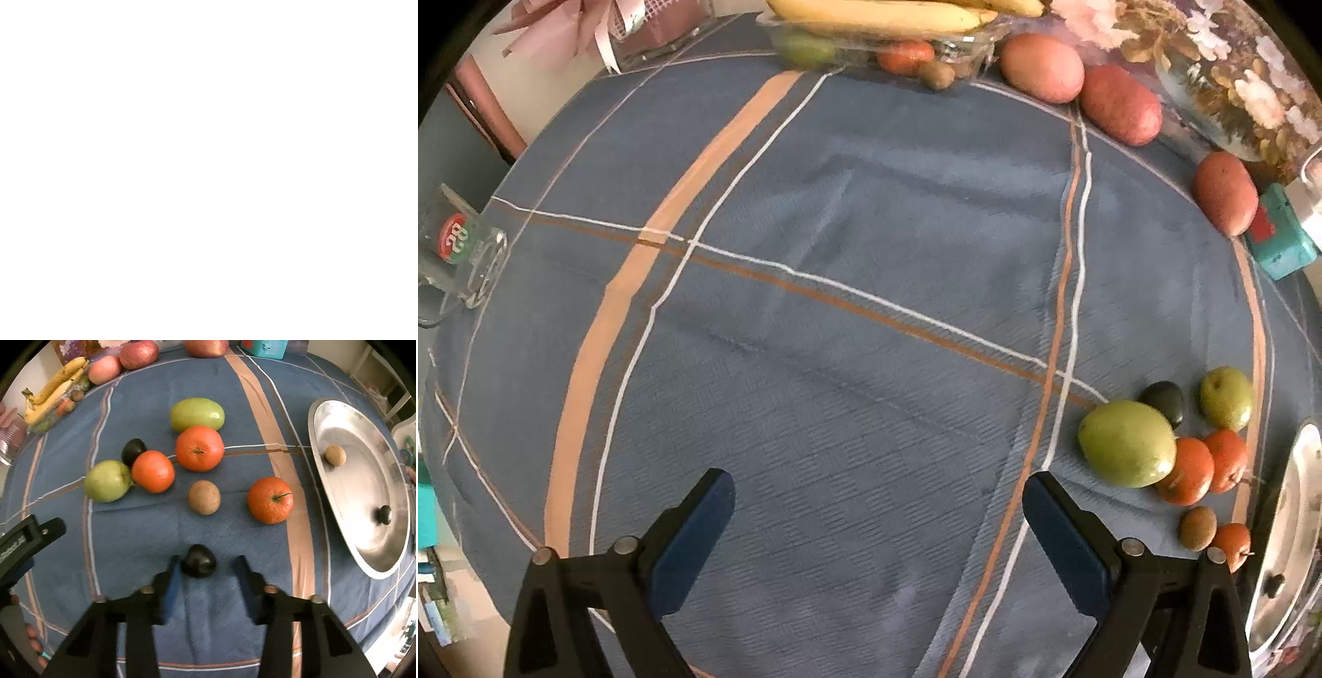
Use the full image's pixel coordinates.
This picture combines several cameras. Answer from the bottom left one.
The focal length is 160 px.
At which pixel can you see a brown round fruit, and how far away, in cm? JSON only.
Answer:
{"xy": [204, 497], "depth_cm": 10.7}

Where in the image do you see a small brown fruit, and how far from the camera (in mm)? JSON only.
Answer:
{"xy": [335, 454], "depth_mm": 104}

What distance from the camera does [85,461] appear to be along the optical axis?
141 mm

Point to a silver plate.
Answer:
(358, 485)

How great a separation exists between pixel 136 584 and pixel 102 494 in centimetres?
7.8

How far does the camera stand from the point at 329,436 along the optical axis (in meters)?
0.124

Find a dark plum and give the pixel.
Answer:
(384, 515)

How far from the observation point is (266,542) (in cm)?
11.7

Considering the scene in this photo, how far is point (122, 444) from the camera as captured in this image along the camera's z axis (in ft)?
0.457

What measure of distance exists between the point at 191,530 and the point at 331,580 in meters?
0.136

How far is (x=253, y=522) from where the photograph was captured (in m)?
0.120

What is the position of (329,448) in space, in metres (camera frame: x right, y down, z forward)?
(0.119, -0.068, 0.111)

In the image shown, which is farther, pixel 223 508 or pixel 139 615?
pixel 223 508

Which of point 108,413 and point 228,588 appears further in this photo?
point 108,413

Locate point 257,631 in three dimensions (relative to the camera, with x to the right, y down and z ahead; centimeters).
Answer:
(4.2, 9.4, 10.4)

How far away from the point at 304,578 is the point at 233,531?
74 millimetres

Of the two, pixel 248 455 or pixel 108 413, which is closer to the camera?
pixel 248 455

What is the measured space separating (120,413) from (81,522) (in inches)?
5.45

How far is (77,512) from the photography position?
13.2cm

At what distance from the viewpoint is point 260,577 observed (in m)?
0.088

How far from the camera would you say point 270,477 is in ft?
0.359
